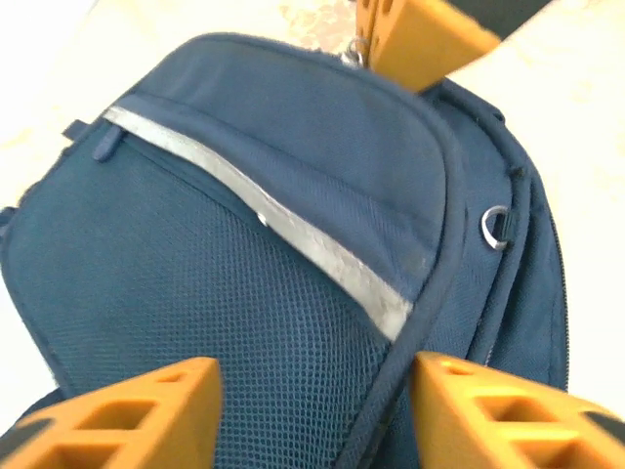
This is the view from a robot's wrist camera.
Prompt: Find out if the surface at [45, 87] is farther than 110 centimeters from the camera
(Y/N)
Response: N

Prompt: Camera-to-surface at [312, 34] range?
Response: 38.9 centimeters

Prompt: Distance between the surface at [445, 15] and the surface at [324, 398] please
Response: 10.5 centimeters

